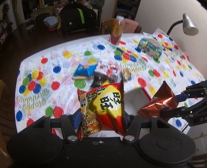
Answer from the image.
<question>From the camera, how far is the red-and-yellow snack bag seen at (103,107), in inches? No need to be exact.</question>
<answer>Looks like 5 inches.</answer>
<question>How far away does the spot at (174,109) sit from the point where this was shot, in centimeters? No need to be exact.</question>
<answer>The camera is 14 centimeters from the spot at (174,109).</answer>
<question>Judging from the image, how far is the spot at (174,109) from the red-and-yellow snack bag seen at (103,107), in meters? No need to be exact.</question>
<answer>Just about 0.13 meters.</answer>
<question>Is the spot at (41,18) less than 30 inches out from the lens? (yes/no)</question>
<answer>no</answer>
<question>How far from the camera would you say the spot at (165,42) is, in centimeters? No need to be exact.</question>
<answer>Looks like 65 centimeters.</answer>
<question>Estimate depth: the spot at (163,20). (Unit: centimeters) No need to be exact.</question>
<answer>Roughly 71 centimeters from the viewpoint.</answer>
